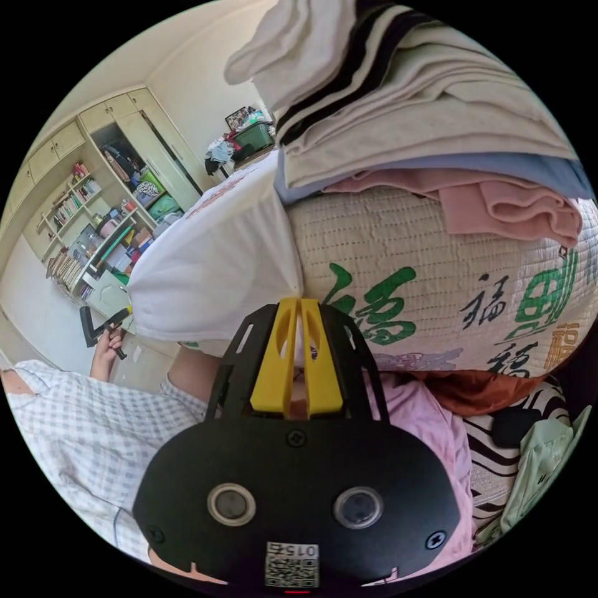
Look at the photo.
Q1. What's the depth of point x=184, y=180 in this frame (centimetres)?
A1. Approx. 216.9 centimetres

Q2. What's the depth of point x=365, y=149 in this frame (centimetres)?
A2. Approx. 9.6 centimetres

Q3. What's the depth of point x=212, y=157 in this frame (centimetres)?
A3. Approx. 172.6 centimetres

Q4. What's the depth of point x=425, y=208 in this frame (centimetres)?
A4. Approx. 14.9 centimetres

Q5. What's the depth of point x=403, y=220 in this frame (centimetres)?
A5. Approx. 16.4 centimetres

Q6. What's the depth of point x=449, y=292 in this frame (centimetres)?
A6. Approx. 16.4 centimetres

